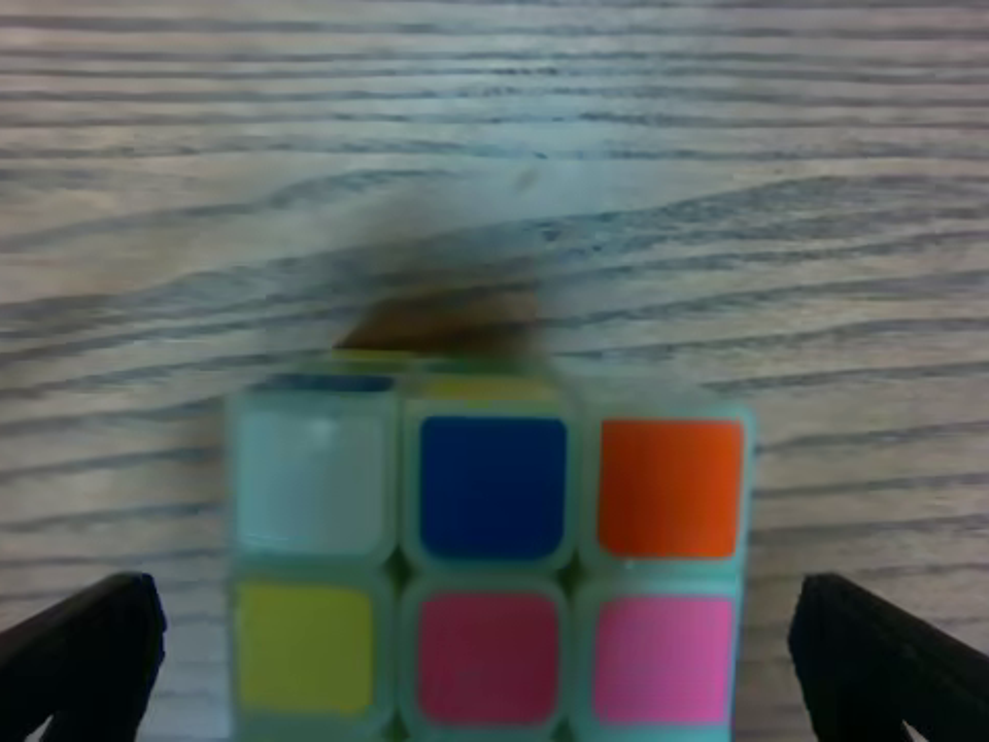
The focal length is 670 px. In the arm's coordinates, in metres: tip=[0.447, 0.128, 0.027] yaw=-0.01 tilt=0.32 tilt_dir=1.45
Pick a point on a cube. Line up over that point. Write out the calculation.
Cube: pixel (489, 547)
Where the gripper would land: (464, 613)
Offset right in the image ≈ 0.002 m
Offset up in the image ≈ 0.019 m
Image right, in the arm's axes = (cos(yaw), sin(yaw)) = (cos(-0.01), sin(-0.01)) = (1.000, -0.010)
Image up, in the arm's axes = (-sin(yaw), cos(yaw)) = (0.010, 1.000)
Move = offset right × image right + offset up × image up = 0.002 × (1.000, -0.010) + 0.019 × (0.010, 1.000) = (0.002, 0.019) m
Target = tip + move = (0.447, 0.128) + (0.002, 0.019) = (0.449, 0.147) m
Length of the move = √(0.002² + 0.019²) = 0.019 m
Lined up before moving (within 0.02 m)? 0.019 < 0.02, so yes
